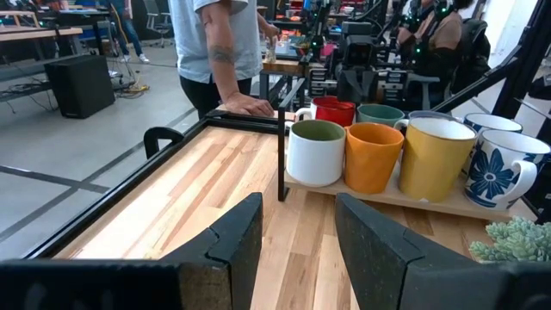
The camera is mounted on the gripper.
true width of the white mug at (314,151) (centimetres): 9.7
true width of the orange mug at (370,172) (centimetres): 7.6
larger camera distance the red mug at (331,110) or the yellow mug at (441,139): red mug
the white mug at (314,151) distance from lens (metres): 0.445
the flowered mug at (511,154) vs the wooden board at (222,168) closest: flowered mug
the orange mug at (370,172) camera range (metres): 0.446
